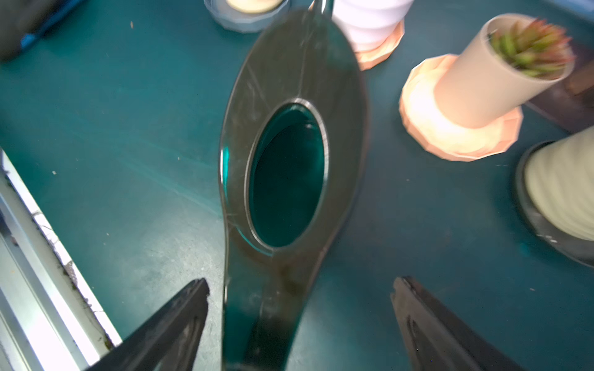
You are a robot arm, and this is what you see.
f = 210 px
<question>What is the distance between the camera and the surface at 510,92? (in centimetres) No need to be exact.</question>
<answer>21 centimetres</answer>
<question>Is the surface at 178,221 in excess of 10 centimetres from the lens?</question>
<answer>Yes</answer>
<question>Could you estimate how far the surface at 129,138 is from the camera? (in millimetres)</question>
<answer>267 millimetres</answer>
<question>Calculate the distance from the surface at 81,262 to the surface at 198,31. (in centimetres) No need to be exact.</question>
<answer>32 centimetres</answer>
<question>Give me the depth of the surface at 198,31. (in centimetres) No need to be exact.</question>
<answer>33 centimetres</answer>
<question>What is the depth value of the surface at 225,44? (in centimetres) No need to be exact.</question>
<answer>32 centimetres</answer>
